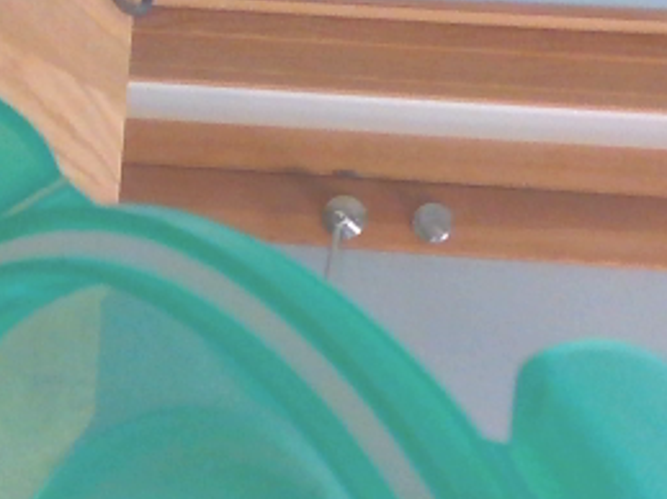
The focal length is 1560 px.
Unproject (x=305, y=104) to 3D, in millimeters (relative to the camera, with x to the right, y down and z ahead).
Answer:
(-52, -267, 2870)

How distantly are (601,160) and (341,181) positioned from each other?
491 mm

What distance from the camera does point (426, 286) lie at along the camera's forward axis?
2.889 metres

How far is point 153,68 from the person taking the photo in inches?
111.44

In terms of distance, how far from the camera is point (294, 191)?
301.0 centimetres

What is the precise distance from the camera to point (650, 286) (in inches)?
113.13

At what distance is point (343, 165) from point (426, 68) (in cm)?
28.5

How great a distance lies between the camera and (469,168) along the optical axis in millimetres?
2962

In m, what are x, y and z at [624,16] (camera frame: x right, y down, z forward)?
(0.508, -0.407, 2.772)

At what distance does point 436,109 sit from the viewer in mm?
2867

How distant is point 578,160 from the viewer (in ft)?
9.736

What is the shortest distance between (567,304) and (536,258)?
10.3 cm

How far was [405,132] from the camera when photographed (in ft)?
9.660

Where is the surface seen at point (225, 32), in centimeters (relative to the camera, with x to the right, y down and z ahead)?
(-19.7, -39.7, 285.4)

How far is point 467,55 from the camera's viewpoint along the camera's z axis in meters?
2.845
